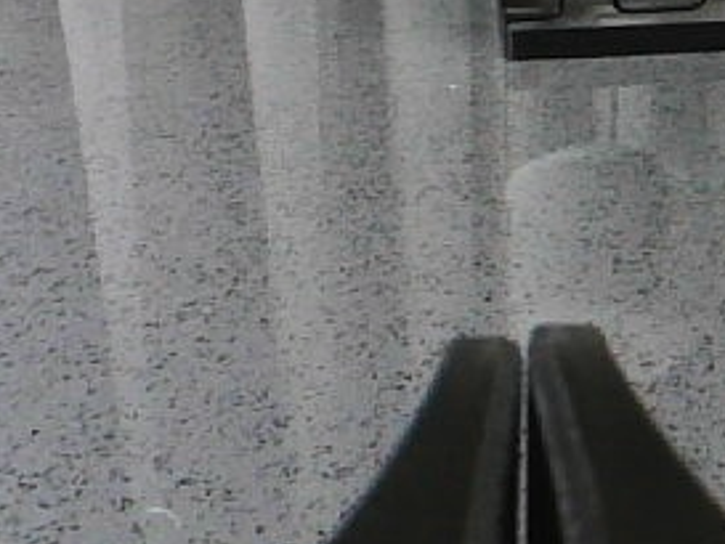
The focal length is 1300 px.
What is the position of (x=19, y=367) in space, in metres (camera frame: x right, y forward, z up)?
(-0.092, 0.383, -0.025)

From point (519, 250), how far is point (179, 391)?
0.373 ft

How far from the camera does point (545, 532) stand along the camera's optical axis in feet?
0.31

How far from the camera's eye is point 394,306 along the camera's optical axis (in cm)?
39.0

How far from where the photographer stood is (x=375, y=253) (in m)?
0.42

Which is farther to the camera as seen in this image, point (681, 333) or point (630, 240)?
point (630, 240)

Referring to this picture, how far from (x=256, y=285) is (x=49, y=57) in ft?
0.86

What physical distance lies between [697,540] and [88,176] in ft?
1.43

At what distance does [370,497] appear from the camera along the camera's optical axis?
0.09 meters

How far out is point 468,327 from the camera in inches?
14.79

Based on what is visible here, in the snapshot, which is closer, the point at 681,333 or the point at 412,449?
the point at 412,449

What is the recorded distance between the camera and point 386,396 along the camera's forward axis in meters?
0.35

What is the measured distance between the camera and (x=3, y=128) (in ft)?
1.79

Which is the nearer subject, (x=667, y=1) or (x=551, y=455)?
(x=551, y=455)

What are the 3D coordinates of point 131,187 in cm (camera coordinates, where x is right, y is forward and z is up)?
(-8.2, 48.3, 3.1)

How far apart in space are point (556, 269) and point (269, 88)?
0.675 ft

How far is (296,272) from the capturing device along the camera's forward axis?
1.358 feet

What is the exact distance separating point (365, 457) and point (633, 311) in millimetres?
94

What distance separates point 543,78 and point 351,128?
0.292 feet

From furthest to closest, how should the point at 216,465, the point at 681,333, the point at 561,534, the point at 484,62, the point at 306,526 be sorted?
the point at 484,62 > the point at 681,333 > the point at 216,465 > the point at 306,526 > the point at 561,534

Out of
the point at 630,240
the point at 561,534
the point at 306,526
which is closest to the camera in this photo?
the point at 561,534

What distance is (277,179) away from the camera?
0.48 metres

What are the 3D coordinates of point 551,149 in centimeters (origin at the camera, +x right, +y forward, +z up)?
(6.9, 47.9, 4.4)
